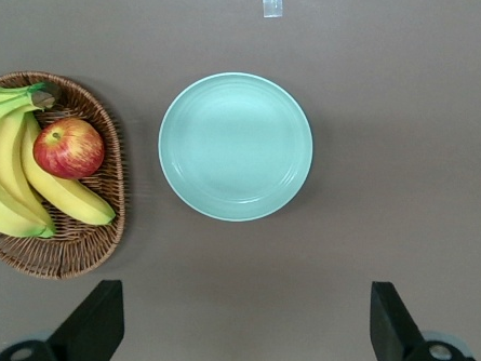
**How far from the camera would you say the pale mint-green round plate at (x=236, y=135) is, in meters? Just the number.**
0.558

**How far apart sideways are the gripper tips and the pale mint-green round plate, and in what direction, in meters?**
0.042 left

